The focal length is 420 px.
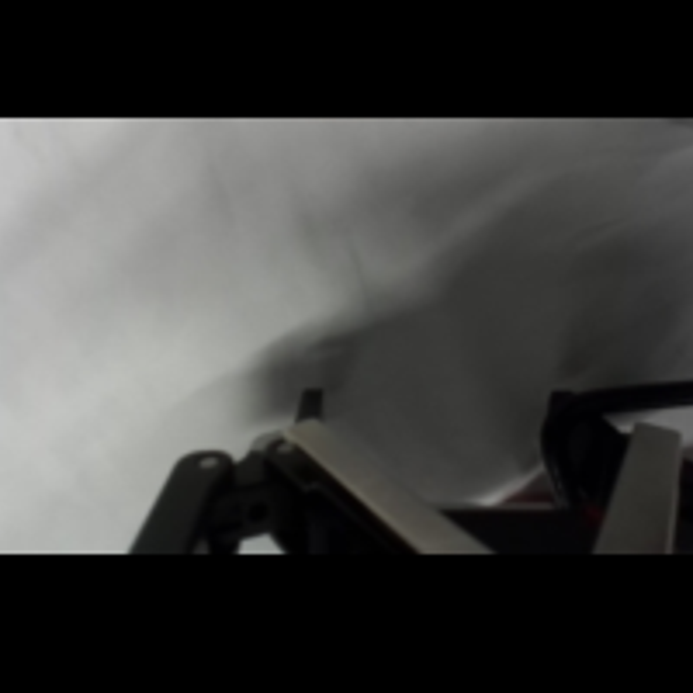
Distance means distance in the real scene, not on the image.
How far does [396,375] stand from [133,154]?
0.394 ft

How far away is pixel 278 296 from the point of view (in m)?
0.154

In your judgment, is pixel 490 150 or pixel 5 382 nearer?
pixel 490 150

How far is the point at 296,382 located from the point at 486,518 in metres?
0.096

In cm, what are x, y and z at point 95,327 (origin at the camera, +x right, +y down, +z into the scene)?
(-9.3, -0.7, 15.7)

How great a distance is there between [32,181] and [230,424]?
0.355 ft

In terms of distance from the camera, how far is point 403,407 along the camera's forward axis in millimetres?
172

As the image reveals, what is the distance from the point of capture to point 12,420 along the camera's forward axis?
6.67 inches

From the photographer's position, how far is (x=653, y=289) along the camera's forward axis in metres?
0.156

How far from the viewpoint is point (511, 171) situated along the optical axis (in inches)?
5.51

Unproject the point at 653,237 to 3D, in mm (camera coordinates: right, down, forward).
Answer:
(110, -39, 149)

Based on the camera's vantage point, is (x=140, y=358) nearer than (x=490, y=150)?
No

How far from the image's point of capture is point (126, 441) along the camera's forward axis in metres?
0.174

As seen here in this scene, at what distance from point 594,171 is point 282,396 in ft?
0.455

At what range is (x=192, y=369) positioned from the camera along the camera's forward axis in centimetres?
16.4

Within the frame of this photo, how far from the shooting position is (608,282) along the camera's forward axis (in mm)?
155

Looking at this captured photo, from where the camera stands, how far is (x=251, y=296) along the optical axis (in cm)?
15.4

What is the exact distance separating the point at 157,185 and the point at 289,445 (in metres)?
0.098

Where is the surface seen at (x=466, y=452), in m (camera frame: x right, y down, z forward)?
(0.051, 0.046, 0.180)

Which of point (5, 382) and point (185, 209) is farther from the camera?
point (5, 382)
